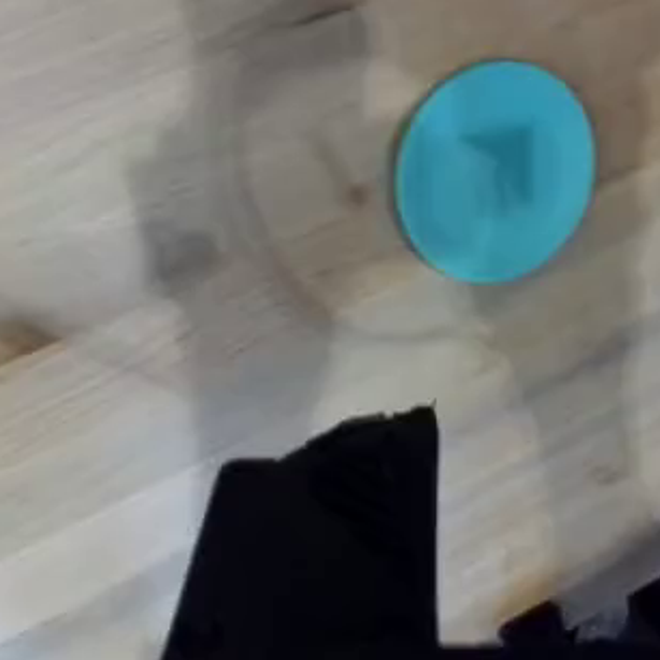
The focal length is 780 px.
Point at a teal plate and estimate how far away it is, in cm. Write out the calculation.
Location: (495, 170)
Endpoints: (493, 61), (493, 282)
Span in pixels = 282 − 61 = 221 px
Actual span ≈ 11.4 cm
Distance = focal length × actual span / span in pixels = 780 × 11.4 / 221 = 40.2 cm
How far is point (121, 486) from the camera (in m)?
0.407
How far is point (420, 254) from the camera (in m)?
0.413
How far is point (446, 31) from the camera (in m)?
0.380
